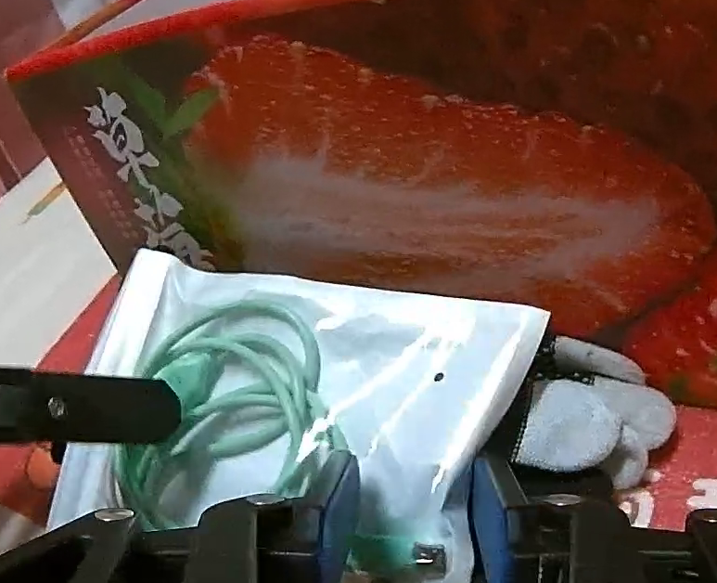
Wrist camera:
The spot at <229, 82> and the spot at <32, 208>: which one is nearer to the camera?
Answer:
The spot at <229, 82>
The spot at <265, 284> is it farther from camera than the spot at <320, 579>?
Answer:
Yep
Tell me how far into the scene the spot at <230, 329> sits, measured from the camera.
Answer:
7.6 inches
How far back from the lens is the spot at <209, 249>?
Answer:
9.5 inches
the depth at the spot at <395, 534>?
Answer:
5.4 inches
